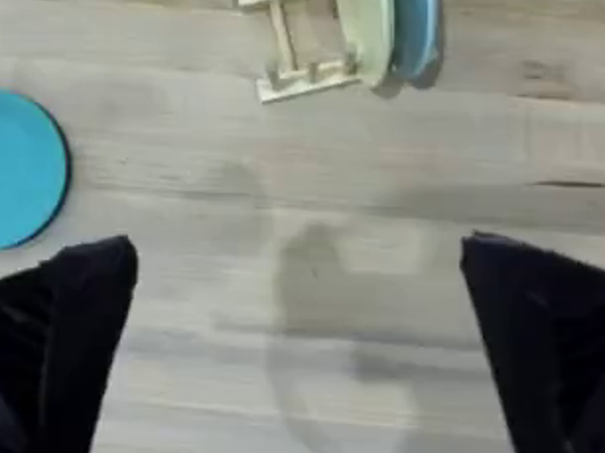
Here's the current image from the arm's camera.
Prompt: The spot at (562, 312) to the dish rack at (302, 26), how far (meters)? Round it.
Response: About 0.40m.

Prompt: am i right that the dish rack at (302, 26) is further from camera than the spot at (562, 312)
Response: Yes.

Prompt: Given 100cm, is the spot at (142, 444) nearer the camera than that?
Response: Yes.

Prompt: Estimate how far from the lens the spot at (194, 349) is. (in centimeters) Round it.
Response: About 51cm.

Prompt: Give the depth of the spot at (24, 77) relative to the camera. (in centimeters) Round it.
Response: About 51cm.

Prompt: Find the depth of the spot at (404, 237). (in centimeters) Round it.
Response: About 50cm.

